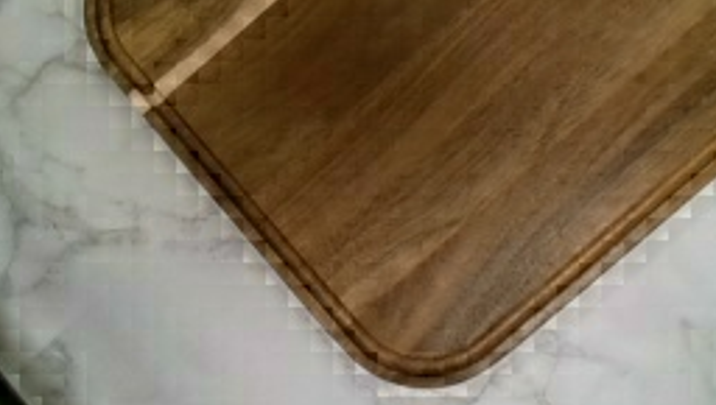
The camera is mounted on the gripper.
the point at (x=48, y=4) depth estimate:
0.499 metres.
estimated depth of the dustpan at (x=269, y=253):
Not in view.
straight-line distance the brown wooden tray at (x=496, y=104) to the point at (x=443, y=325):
0.118 metres.
